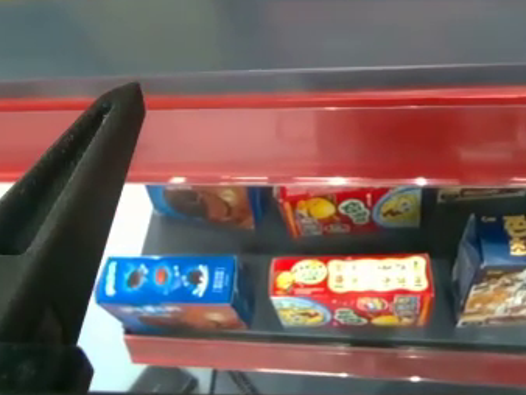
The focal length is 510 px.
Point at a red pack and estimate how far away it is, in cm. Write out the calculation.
Pixel: (321, 209)
Edges: (282, 211), (419, 211)
Apparent span = 419 - 282 = 137 px
Real span ≈ 14.7 cm
Distance = focal length × real span / apparent span = 510 × 14.7 / 137 = 54.7 cm
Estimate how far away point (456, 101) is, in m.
0.19
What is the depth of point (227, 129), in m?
0.20
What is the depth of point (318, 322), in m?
0.51
